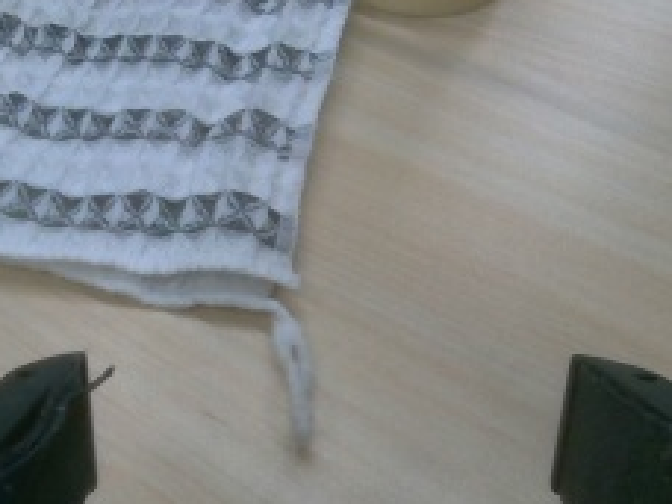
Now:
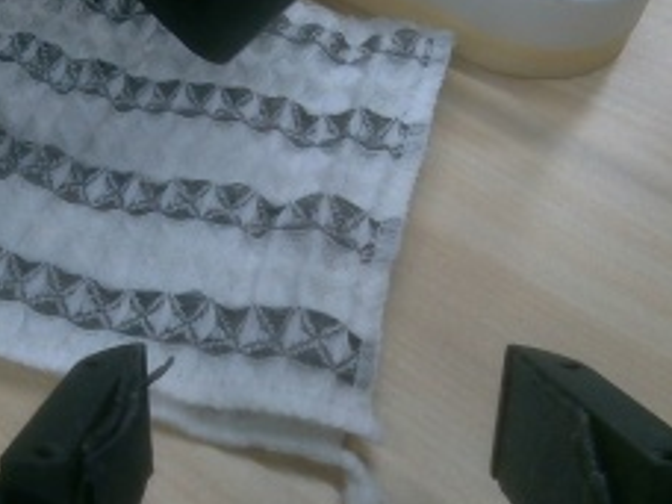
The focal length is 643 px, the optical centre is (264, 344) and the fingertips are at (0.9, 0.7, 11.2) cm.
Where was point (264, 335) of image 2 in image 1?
[200, 217]
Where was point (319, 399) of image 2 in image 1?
[245, 255]
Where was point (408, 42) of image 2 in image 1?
out of view
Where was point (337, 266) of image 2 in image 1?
[258, 162]
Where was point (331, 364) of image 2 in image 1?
[253, 229]
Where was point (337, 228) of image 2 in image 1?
[258, 134]
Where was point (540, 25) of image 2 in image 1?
out of view
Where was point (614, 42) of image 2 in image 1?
out of view
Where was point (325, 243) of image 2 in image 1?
[247, 144]
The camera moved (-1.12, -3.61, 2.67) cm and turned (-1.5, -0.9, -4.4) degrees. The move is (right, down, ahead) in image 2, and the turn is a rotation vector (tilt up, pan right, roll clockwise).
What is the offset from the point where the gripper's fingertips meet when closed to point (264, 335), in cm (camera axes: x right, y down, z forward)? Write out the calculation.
Same point in image 1: (200, 217)
Lens distortion: small
Without the rotation = (200, 217) rotated by (1.5, 0.9, 4.4) degrees = (220, 195)
Disparity in y = 195 - 335 = -140 px
Pixels from centre = 195 - 344 = -149 px
Depth = (focal length · move down - pixels from centre · move ahead) / disparity = (643 · (-3.61) - (-149) · 2.67) / (-140) = (-2321.23 - (-397.83)) / (-140) = -1923.4 / (-140) = 13.7 cm
Right of the camera = (x - centre x) · depth / focal length = (264 - 264) · 13.7 / 643 = 0.0 cm
Down from the camera = (y - centre y) · depth / focal length = (335 - 344) · 13.7 / 643 = -0.2 cm
Offset = (right, down, depth) - fingertips = (0.0, -0.2, 13.7) - (0.9, 0.7, 11.2) = (-0.9, -0.9, 2.5) cm
Would closing now pinch that exact spot? no
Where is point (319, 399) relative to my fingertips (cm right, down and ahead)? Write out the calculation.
Same point in image 1: (245, 255)
Lens distortion: small
Without the rotation = (245, 255) rotated by (1.5, 0.9, 4.4) degrees = (263, 237)
Disparity in y = 237 - 399 = -162 px
Pixels from centre = 237 - 344 = -107 px
Depth = (focal length · move down - pixels from centre · move ahead) / disparity = (643 · (-3.61) - (-107) · 2.67) / (-162) = (-2321.23 - (-285.69)) / (-162) = -2035.54 / (-162) = 12.6 cm
Right of the camera = (x - centre x) · depth / focal length = (319 - 264) · 12.6 / 643 = 1.1 cm
Down from the camera = (y - centre y) · depth / focal length = (399 - 344) · 12.6 / 643 = 1.1 cm
Offset = (right, down, depth) - fingertips = (1.1, 1.1, 12.6) - (0.9, 0.7, 11.2) = (0.2, 0.4, 1.4) cm
Would closing now pinch that exact spot? maybe
